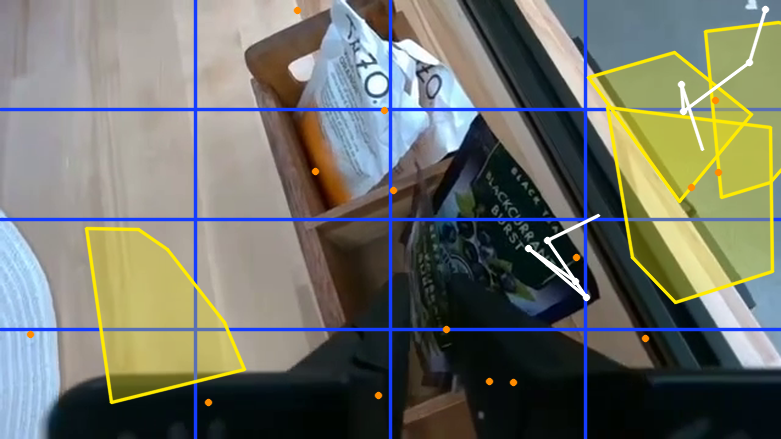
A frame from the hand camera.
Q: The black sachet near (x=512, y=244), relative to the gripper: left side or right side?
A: right
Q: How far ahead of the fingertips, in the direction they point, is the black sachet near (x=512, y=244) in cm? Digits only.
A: 1.3
